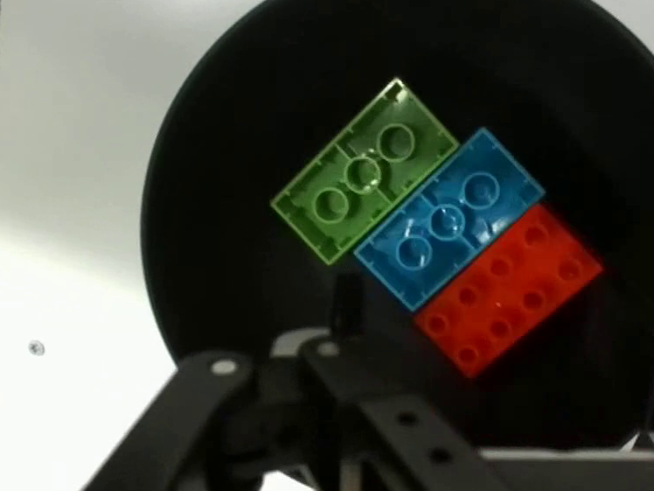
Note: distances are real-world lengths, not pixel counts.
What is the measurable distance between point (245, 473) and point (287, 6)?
12.6 cm

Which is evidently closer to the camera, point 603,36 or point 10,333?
point 603,36

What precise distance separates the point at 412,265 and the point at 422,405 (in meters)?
0.13

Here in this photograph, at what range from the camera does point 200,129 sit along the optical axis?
0.20 metres

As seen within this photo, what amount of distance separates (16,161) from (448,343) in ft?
0.64

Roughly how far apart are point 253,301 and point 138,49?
0.353 ft

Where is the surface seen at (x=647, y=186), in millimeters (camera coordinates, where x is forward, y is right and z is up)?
(194, 99, 18)

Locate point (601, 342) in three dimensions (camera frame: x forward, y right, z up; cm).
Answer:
(15.6, 6.9, -2.4)

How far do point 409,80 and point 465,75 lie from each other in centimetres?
1.9

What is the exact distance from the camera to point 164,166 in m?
0.20

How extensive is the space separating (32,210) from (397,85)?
0.17 meters

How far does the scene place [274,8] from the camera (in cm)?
18.0

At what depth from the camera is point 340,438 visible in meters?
0.10

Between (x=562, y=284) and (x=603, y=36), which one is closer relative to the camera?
(x=603, y=36)

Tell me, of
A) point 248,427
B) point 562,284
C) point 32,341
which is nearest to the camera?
point 248,427

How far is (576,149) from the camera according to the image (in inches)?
8.52

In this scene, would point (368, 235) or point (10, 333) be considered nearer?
point (368, 235)

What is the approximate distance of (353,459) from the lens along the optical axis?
99 mm

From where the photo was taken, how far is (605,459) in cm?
9.2

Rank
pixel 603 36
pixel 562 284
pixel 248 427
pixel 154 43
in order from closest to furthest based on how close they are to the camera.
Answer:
pixel 248 427 < pixel 603 36 < pixel 562 284 < pixel 154 43

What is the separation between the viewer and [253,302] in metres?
0.24

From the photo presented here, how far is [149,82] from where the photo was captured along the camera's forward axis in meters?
0.26

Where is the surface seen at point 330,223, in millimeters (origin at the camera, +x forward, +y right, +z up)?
(224, 2, 7)
